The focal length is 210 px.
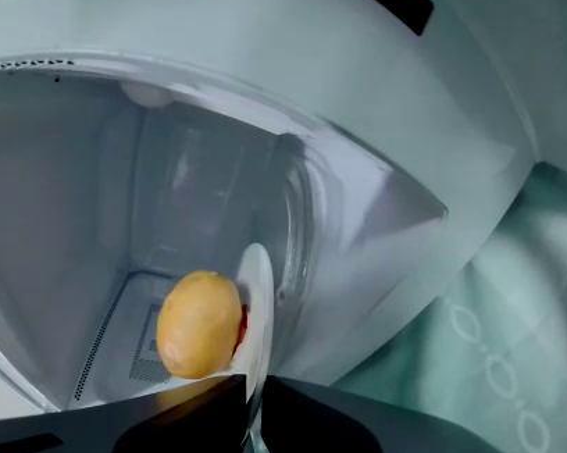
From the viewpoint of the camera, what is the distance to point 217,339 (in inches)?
4.92

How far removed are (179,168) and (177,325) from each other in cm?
22.7

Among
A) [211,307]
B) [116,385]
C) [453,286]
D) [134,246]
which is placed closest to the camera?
[453,286]

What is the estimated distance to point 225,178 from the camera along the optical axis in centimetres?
29.7

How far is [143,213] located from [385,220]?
1.070 ft

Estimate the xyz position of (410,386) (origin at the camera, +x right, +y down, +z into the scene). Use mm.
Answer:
(66, 74, 77)

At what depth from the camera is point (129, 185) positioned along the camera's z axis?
0.253 metres

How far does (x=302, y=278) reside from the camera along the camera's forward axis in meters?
0.113

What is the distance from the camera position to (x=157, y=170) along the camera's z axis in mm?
267

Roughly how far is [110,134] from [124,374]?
0.288 metres

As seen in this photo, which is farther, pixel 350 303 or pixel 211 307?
pixel 211 307

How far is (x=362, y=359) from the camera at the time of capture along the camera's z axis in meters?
0.092

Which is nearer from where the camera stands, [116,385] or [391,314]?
[391,314]

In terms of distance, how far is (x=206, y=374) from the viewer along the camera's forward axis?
0.120 metres

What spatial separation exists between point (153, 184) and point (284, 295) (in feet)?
0.847

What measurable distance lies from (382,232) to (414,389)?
0.079 meters

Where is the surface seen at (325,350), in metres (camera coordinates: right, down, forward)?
(0.021, 0.057, 0.087)

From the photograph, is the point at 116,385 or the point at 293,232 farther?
the point at 116,385

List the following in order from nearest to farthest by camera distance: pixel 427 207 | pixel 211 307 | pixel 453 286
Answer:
pixel 427 207, pixel 453 286, pixel 211 307

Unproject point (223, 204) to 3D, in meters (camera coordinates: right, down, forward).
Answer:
(-0.090, -0.034, 0.313)

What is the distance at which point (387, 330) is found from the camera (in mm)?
81

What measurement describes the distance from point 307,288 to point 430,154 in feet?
0.270

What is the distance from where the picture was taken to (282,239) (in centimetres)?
14.8
